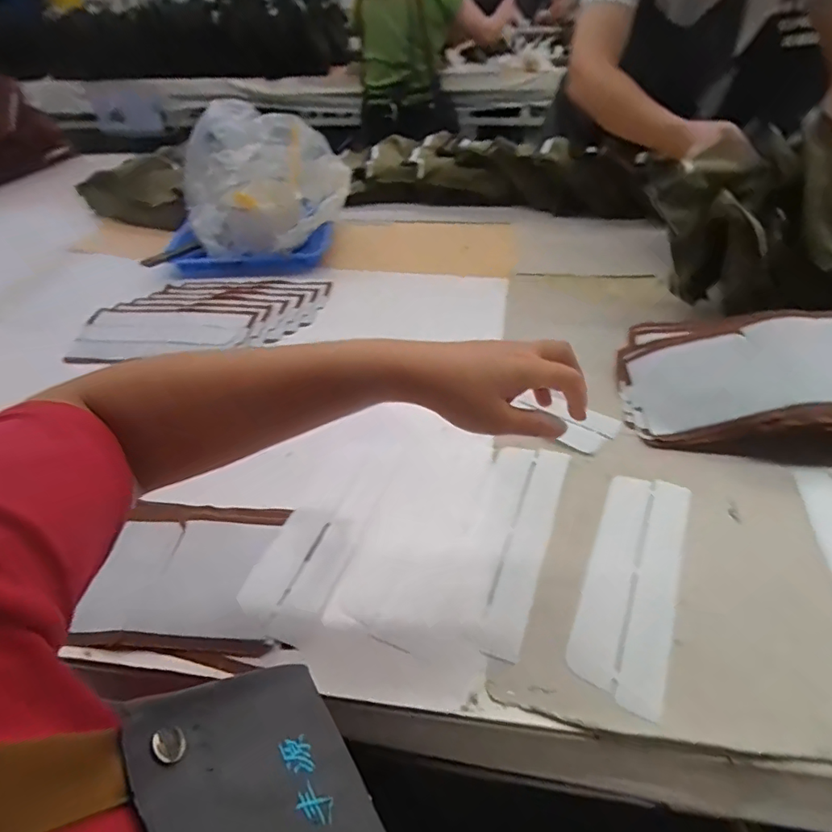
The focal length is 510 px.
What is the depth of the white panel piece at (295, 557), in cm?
44.7
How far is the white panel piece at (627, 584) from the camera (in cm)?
43.4
